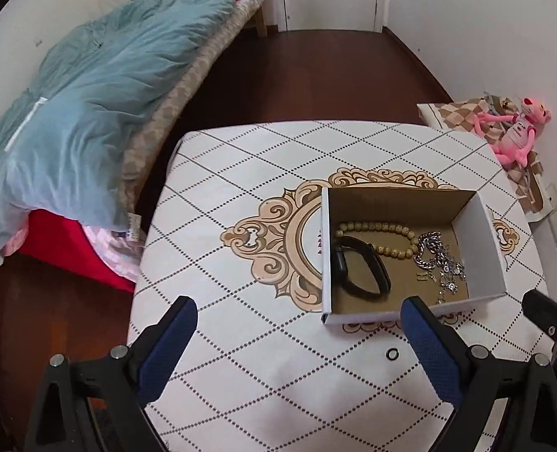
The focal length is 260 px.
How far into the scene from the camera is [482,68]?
26.11 inches

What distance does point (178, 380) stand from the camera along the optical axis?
8.94 inches

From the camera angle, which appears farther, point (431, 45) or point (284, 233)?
point (431, 45)

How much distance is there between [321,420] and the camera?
0.638ft

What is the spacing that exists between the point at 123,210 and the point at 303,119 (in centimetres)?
93.3

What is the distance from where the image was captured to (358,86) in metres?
1.220

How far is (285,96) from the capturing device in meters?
1.213

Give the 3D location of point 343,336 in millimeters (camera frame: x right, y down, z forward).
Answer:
(64, 112, 236)

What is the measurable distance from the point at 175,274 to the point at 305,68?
1.522 meters

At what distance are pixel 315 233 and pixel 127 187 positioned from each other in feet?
1.231

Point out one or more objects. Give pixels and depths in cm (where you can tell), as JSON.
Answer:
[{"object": "table", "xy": [254, 191], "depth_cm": 33.9}, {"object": "beige bead bracelet", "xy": [379, 229]}, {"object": "blue duvet", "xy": [87, 87]}, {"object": "open cardboard box", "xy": [481, 239], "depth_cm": 21.2}, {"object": "black wristband", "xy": [362, 270], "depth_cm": 26.5}, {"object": "small black ring", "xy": [391, 354]}]

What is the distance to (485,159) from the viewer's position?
0.325 metres

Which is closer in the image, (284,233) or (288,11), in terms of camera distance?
(284,233)

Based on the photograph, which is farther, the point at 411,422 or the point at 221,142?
the point at 221,142

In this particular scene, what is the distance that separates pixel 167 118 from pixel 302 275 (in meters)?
0.488

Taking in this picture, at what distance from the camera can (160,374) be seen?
0.073 meters

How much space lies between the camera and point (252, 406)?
0.210 m

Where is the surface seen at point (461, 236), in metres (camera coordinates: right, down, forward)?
(0.221, 0.014, 0.251)
